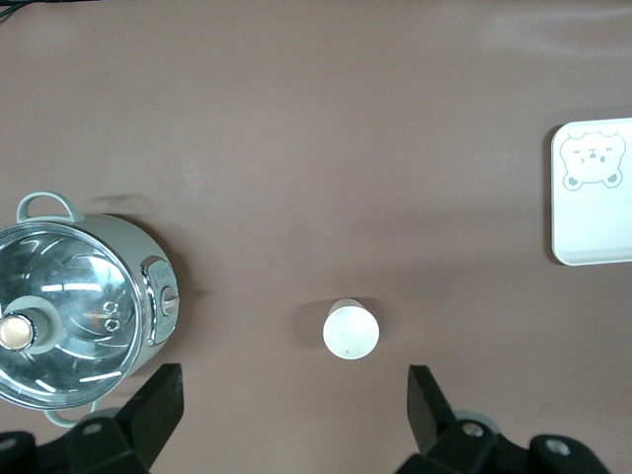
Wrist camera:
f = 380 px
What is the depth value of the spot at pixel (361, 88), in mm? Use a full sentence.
The z-distance from the camera to the spot at pixel (361, 88) is 580 mm.
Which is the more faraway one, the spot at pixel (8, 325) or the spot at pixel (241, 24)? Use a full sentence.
Out of the spot at pixel (8, 325) and the spot at pixel (241, 24), the one further from the camera is the spot at pixel (241, 24).
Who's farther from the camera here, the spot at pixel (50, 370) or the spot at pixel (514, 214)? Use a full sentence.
Of the spot at pixel (50, 370) and the spot at pixel (514, 214), the camera is farther from the spot at pixel (514, 214).
